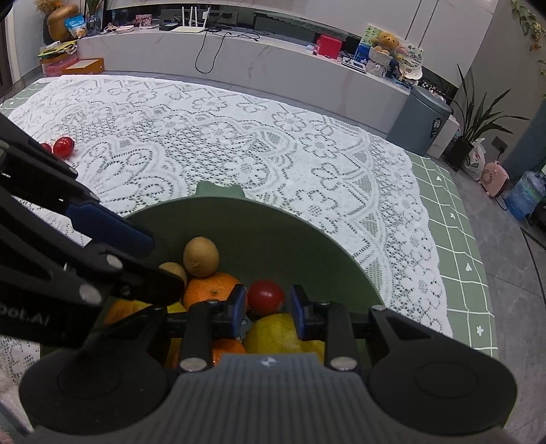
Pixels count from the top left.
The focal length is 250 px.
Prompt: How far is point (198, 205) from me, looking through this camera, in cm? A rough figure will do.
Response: Approximately 16 centimeters.

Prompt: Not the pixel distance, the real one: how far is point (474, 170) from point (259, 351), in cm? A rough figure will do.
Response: Around 198 centimeters, point to point.

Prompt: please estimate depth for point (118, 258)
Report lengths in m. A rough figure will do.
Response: Depth: 0.09 meters.

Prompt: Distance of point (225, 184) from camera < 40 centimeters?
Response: yes

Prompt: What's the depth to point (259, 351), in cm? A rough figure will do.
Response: 14 centimeters or so.

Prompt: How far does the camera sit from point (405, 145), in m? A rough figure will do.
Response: Estimated at 1.20 meters.

